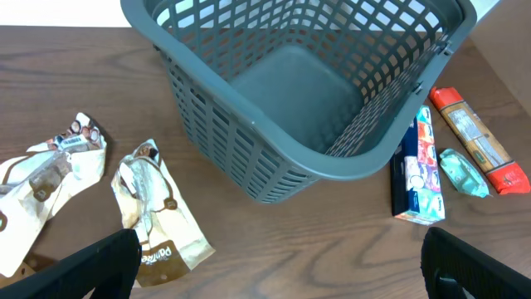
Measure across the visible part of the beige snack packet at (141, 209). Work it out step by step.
Actual size: about 17.8 cm
Opposite edges: (118, 167), (179, 276)
Size in pixels = sqrt((179 - 118)^2 + (276 - 167)^2) = 125 px
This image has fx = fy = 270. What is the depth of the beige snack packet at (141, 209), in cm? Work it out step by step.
Depth = focal length * actual size / size in pixels = 270 * 17.8 / 125 = 38.4 cm
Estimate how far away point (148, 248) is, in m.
0.374
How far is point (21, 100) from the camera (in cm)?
46.1
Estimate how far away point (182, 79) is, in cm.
29.4
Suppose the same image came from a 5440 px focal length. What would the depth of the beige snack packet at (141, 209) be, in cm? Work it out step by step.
Depth = focal length * actual size / size in pixels = 5440 * 17.8 / 125 = 774.7 cm
